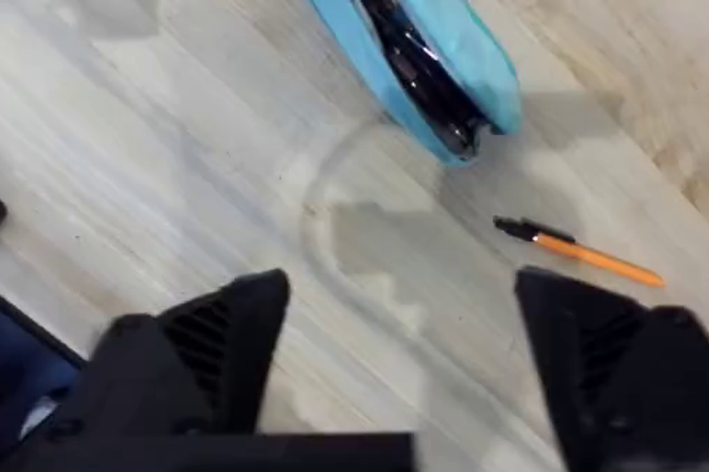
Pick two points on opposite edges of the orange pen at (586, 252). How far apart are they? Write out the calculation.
Real size: about 14.6 cm
Opposite edges: (494, 218), (663, 281)
Size in pixels = sqrt((663 - 494)^2 + (281 - 218)^2) = 180 px
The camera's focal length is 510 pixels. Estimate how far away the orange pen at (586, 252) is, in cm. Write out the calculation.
Distance = focal length * real size / size in pixels = 510 * 14.6 / 180 = 41.4 cm
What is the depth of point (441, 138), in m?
0.310
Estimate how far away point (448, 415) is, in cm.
45.7
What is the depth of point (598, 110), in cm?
38.4
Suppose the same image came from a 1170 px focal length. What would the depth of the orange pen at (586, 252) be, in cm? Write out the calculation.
Distance = focal length * real size / size in pixels = 1170 * 14.6 / 180 = 94.9 cm
